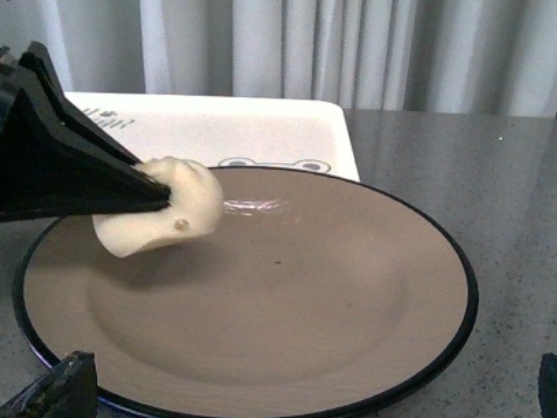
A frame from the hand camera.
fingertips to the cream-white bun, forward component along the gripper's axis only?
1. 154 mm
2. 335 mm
1.
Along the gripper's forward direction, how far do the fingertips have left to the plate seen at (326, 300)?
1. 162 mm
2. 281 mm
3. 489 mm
1.
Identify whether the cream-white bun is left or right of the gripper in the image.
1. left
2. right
1.
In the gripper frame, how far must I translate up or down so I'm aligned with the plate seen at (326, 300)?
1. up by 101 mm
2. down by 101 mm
2.
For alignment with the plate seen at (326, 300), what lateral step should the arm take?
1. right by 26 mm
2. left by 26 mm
1.
